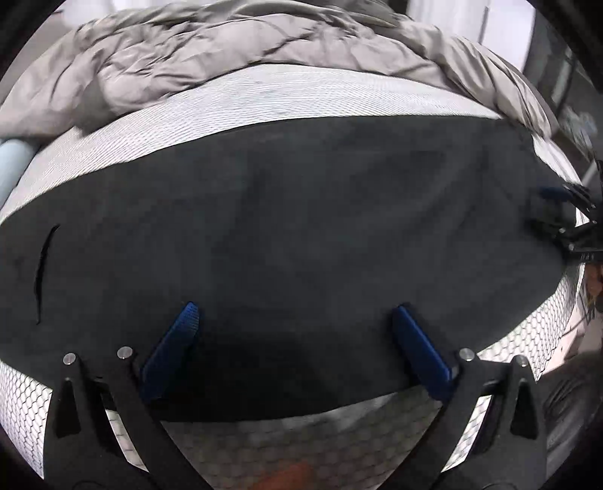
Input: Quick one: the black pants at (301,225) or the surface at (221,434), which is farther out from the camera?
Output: The farther one is the black pants at (301,225).
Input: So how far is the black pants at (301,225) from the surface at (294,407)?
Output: They're about 4.6 inches apart.
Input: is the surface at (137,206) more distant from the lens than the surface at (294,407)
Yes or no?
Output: yes
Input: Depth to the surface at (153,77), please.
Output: About 13.4 inches.
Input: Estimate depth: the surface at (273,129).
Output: That's 9.0 inches.
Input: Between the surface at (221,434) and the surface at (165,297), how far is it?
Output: Roughly 3.6 inches.
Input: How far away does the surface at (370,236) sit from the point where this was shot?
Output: The depth is 6.2 inches.
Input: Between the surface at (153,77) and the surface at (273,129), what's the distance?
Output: They're about 15.4 inches apart.
